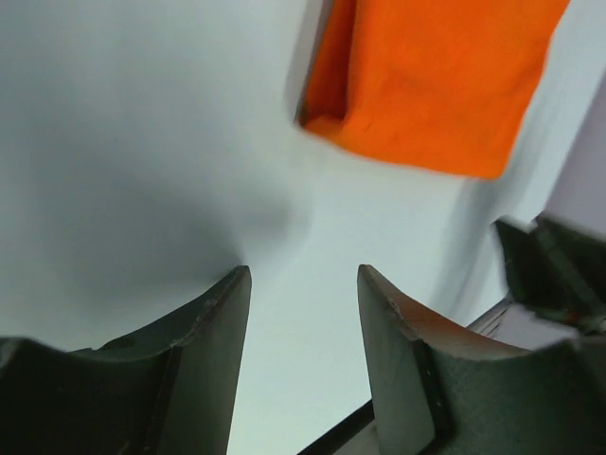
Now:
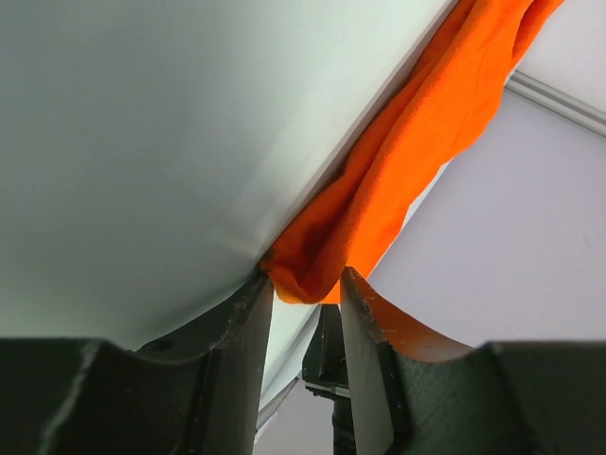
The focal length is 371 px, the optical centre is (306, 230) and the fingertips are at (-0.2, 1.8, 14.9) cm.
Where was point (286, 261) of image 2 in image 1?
[321, 109]
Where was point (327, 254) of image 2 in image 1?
[349, 78]
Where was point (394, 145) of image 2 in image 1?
out of view
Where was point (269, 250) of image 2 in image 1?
[302, 104]
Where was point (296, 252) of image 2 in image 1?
[323, 96]
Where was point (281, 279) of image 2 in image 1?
[327, 126]
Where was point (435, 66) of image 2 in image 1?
out of view
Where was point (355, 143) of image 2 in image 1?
out of view
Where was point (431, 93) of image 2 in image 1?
out of view
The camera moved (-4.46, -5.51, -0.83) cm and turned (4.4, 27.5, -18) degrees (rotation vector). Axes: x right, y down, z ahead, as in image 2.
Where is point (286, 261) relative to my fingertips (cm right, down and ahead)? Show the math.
Match in image 1: (321, 109)
Lens distortion: small
Corrected for the turn = (321, 109) rotated by (-4.4, -27.5, 18) degrees = (173, 114)
Parallax in y = 114 − 261 = -147 px
Pixels from centre = 114 − 230 = -116 px
Depth = (focal length × move down − pixels from centre × move ahead) / parallax = (371 × (-5.51) − (-116) × (-0.83)) / (-147) = (-2044.21 − 96.28) / (-147) = -2140.49 / (-147) = 14.6 cm
Right of the camera = (x − centre x) × depth / focal length = (286 − 306) × 14.6 / 371 = -0.8 cm
Down from the camera = (y − centre y) × depth / focal length = (261 − 230) × 14.6 / 371 = 1.2 cm
From the fingertips = (right, down, depth) − fingertips = (-0.8, 1.2, 14.6) − (-0.2, 1.8, 14.9) = (-0.6, -0.6, -0.3) cm
Between the fingers? yes
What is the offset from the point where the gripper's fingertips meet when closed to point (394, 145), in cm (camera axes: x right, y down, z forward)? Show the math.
Match in image 1: out of view, so can't triangulate
Depth by eye ≈ 14.6 cm
Right of the camera = (x − centre x) × depth / focal length = (394 − 306) × 14.6 / 371 = 3.5 cm
Down from the camera = (y − centre y) × depth / focal length = (145 − 230) × 14.6 / 371 = -3.3 cm
From the fingertips = (right, down, depth) − fingertips = (3.5, -3.3, 14.6) − (-0.2, 1.8, 14.9) = (3.7, -5.1, -0.3) cm
Between the fingers? no
